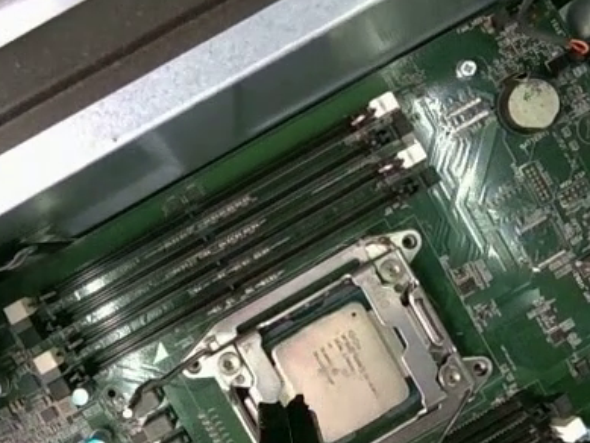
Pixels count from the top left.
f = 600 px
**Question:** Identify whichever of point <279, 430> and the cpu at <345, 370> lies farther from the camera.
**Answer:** The cpu at <345, 370>.

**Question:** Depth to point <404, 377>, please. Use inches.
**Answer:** 8.9 in.

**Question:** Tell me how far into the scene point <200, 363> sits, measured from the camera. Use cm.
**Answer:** 22.4 cm.

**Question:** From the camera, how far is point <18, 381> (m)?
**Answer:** 0.217 m.

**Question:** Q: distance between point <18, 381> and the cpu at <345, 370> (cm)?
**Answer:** 12.2 cm.

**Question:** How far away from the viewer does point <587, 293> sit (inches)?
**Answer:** 9.4 in.

